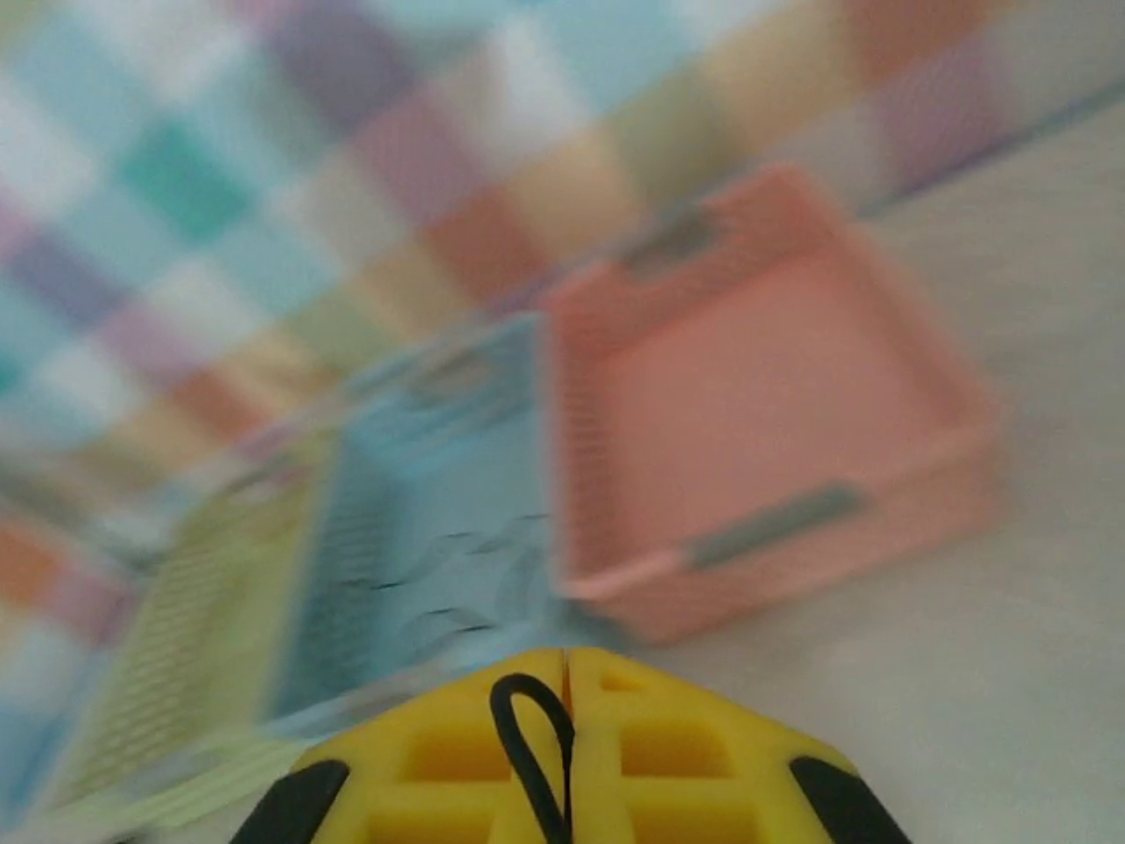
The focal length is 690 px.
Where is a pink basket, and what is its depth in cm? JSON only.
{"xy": [776, 426], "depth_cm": 43.9}
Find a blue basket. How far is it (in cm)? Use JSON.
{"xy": [428, 567], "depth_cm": 54.3}
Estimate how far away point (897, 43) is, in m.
0.473
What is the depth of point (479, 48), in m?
0.483
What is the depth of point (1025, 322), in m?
0.391
